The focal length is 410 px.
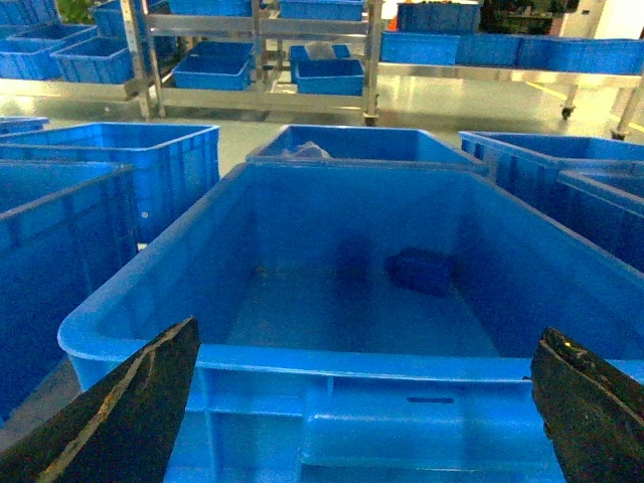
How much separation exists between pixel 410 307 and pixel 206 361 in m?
0.384

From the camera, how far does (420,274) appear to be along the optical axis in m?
0.536

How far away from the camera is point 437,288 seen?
1.736 feet

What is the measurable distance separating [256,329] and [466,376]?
340 millimetres

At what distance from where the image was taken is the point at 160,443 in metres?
0.084

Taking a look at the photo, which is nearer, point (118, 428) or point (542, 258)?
point (118, 428)

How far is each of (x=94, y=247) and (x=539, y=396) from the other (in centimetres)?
46.6

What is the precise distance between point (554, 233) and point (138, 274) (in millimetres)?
314

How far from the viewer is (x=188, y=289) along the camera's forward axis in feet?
0.999

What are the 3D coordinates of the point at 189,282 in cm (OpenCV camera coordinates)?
(-10.6, 2.4, 30.7)

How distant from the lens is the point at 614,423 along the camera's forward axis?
7.3cm

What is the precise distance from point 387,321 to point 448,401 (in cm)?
32.6

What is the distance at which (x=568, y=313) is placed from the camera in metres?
0.313

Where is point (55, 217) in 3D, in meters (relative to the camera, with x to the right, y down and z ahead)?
(-0.256, -0.030, 0.378)

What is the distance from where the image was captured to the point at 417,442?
6.53 inches

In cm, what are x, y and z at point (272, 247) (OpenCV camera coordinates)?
(-8.4, -0.5, 58.6)

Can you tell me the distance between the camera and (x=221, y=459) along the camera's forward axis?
0.637ft

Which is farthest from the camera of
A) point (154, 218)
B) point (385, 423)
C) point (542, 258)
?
point (154, 218)

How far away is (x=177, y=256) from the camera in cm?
28.1

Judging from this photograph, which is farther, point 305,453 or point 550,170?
point 550,170

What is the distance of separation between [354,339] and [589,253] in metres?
0.248

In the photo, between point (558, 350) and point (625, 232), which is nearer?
point (558, 350)

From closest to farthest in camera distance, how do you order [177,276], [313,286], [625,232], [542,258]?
[177,276]
[542,258]
[625,232]
[313,286]
